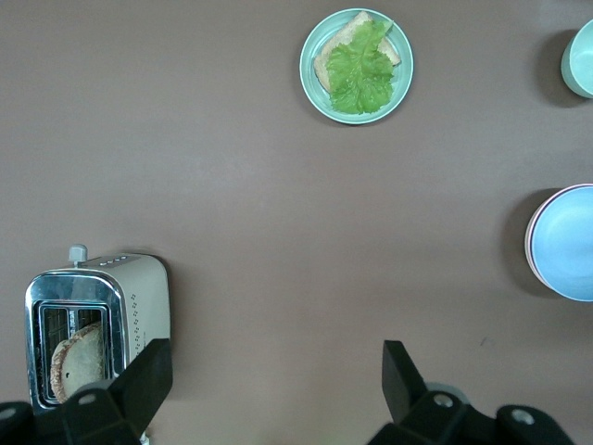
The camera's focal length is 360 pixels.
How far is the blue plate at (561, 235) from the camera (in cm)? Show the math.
Real size ~ 17.7 cm
Edges: (560, 192), (560, 293)
Size in the image = 293 - 192 = 101 px
Distance from the camera = focal length * real size / size in the image = 360 * 17.7 / 101 = 63.1 cm
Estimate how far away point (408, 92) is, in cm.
64.8
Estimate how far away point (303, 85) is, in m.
0.635
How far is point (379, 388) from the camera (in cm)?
68.9
